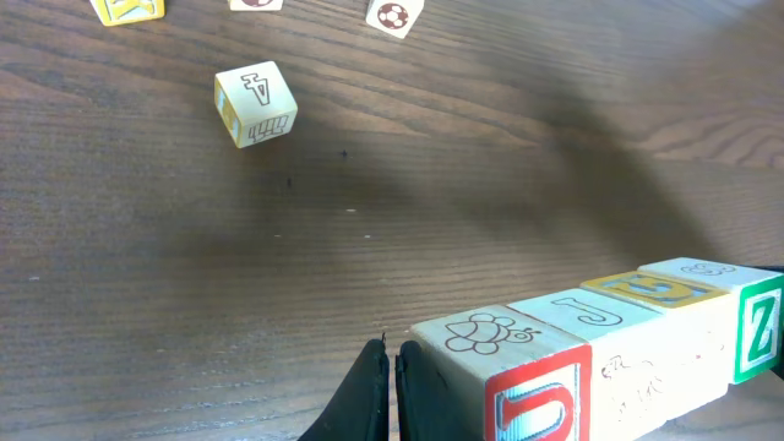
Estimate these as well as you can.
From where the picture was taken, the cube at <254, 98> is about 8 inches away.
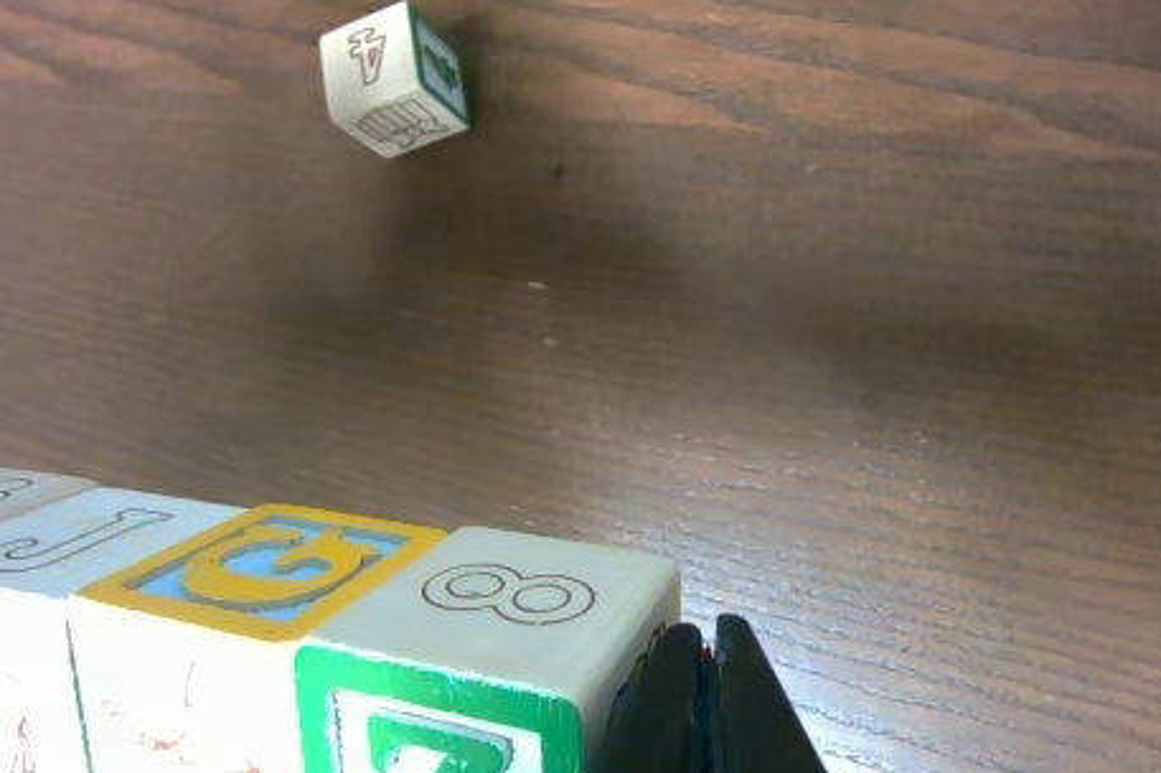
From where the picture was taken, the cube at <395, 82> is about 9 inches away.
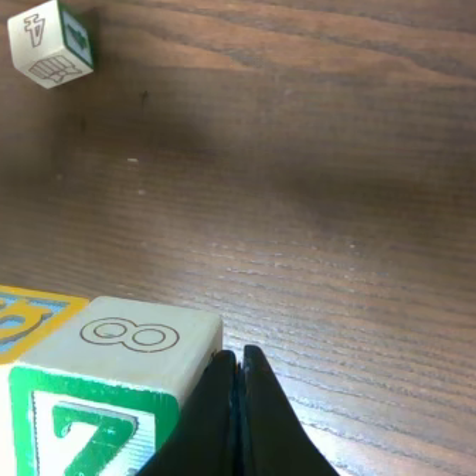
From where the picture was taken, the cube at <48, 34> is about 9 inches away.
